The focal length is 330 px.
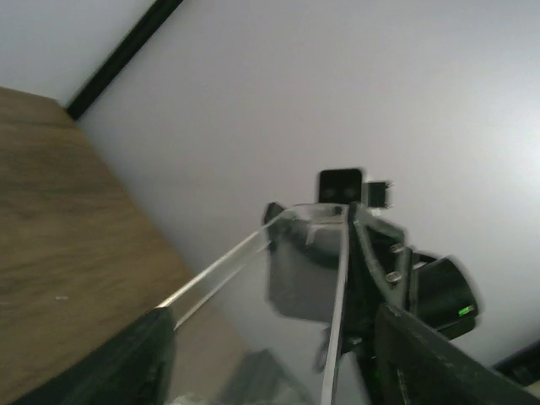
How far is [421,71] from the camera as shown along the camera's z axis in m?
0.64

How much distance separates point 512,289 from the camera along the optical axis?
63.9 cm

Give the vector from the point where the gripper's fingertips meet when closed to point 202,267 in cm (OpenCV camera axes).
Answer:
(-16.4, 10.8, 66.9)

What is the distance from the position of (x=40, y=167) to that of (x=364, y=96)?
2.023ft

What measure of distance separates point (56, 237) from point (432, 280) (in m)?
0.52

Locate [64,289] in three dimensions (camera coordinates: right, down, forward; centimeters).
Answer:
(-29.0, 11.7, 45.4)

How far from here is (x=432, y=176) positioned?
64.9cm

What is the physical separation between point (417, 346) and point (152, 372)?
59 millimetres

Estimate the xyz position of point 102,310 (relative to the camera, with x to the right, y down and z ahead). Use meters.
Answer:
(-0.250, 0.154, 0.480)

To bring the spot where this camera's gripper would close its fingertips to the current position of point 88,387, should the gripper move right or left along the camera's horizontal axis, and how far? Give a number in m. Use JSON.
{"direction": "left", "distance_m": 0.031}

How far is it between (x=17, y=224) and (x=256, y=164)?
0.43 meters

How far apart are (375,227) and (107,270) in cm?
48.6

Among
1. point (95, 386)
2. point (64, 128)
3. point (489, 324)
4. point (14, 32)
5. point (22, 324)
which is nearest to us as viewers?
point (95, 386)

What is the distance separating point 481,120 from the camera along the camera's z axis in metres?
0.62

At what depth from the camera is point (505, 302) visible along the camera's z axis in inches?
25.32

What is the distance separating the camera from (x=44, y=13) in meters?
0.58

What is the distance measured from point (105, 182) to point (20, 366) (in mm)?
411

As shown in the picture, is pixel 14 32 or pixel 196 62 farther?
pixel 196 62

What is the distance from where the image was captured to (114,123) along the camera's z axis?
0.79 metres

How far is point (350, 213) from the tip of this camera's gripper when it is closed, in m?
0.09

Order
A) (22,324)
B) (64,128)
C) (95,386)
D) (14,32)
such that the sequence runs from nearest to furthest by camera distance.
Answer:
1. (95,386)
2. (22,324)
3. (14,32)
4. (64,128)

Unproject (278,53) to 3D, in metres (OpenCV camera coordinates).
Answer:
(0.010, -0.319, 0.691)

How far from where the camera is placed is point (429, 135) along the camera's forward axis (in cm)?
64.4

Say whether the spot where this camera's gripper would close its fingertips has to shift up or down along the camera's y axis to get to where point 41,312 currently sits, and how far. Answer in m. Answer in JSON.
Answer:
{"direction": "down", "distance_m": 0.100}

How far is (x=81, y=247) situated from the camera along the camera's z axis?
20.66 inches

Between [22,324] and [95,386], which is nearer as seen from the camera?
[95,386]

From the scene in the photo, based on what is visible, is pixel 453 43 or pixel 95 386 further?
pixel 453 43
